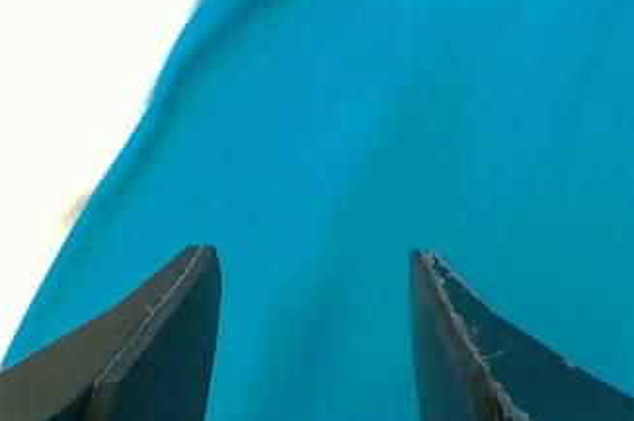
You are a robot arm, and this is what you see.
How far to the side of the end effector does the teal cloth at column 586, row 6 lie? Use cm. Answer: 7.7 cm right
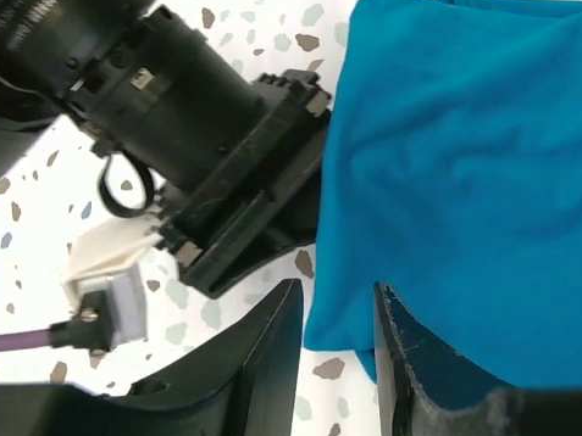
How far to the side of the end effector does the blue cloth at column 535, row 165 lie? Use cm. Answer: 9.0 cm right
